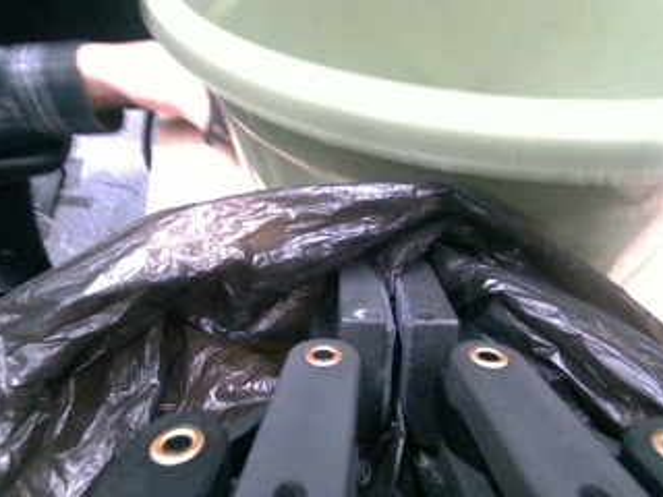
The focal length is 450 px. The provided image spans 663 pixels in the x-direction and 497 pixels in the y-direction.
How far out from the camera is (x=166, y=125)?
0.410m

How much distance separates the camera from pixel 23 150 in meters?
0.390

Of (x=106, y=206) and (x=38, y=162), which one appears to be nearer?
(x=38, y=162)

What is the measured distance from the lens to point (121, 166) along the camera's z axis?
4.558 ft

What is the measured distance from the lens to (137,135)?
1.484m

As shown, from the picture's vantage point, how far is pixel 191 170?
37.0 centimetres

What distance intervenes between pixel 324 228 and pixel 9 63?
373 mm

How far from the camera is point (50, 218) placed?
1.252 metres

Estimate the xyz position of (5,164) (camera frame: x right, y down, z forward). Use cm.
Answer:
(-28.3, -7.3, 38.8)

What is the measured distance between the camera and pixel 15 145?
0.381m

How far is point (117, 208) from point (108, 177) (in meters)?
0.149

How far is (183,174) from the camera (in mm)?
367

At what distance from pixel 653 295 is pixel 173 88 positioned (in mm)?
368

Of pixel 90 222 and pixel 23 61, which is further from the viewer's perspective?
pixel 90 222

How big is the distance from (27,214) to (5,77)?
17.5 centimetres

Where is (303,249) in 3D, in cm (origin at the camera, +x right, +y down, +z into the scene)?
(-0.6, 0.0, 9.5)

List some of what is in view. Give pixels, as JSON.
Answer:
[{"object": "glossy black bag", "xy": [237, 257]}]

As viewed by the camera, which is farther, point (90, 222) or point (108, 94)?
point (90, 222)
